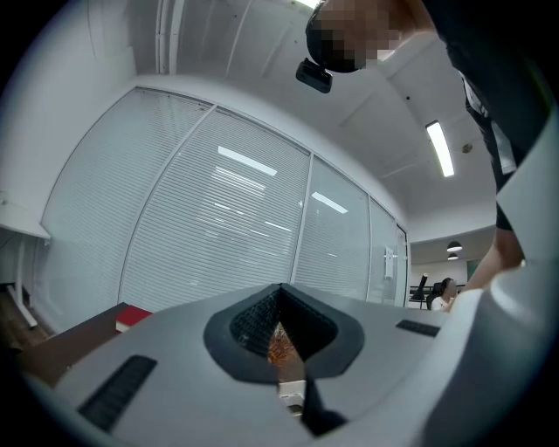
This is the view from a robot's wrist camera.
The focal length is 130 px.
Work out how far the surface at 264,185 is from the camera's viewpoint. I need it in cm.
Roughly 97.3cm.
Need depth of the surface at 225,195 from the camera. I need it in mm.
Somewhere near 825mm.
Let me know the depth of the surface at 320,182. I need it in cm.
Its depth is about 126.2cm.
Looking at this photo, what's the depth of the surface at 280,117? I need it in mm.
The surface at 280,117 sits about 1245mm away.
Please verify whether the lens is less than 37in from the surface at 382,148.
No
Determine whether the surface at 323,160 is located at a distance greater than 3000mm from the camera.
No
